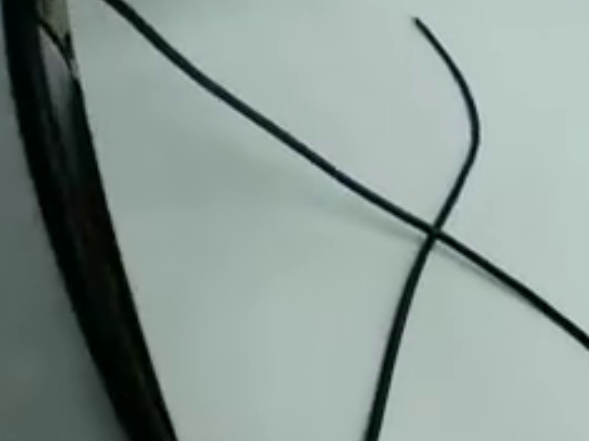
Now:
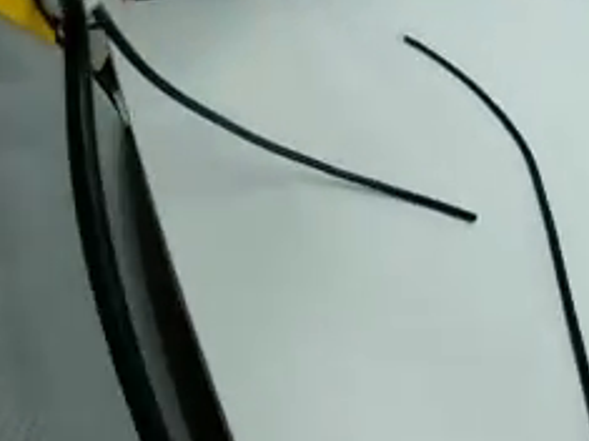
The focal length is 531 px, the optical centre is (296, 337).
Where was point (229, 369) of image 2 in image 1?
[164, 329]
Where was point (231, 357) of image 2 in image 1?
[167, 316]
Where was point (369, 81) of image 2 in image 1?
[326, 48]
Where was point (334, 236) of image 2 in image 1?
[279, 199]
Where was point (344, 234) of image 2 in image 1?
[290, 196]
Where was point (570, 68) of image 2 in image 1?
[534, 49]
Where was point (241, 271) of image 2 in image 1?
[182, 231]
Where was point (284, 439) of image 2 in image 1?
[218, 402]
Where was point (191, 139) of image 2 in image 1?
[140, 98]
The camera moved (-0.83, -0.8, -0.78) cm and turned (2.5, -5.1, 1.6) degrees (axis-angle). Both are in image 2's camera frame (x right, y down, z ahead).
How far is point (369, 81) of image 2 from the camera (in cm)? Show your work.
Same point in image 1: (326, 48)
Lens distortion: too large to triangulate
Depth by eye ≈ 42.2 cm
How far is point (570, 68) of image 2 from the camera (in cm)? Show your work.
Same point in image 1: (534, 49)
Lens distortion: too large to triangulate
Depth by eye ≈ 51.2 cm
